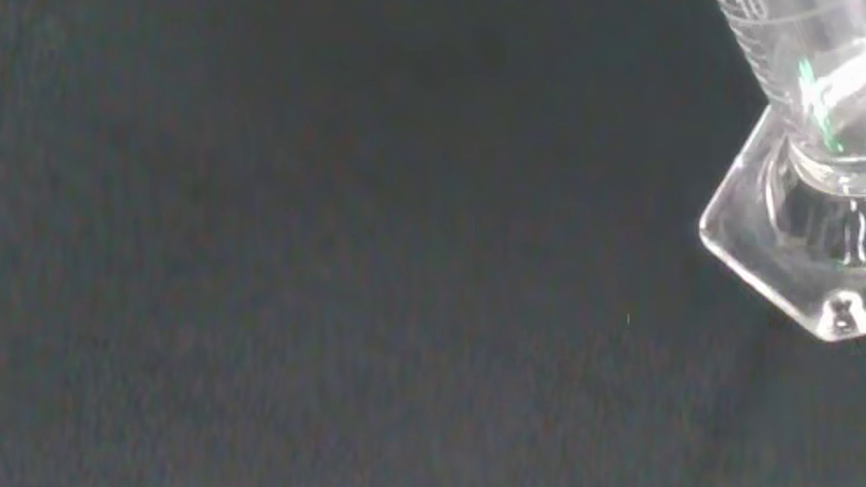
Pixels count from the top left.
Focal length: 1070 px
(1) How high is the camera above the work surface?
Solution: 12.0 in.
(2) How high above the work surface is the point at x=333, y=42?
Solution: 0.0 in.
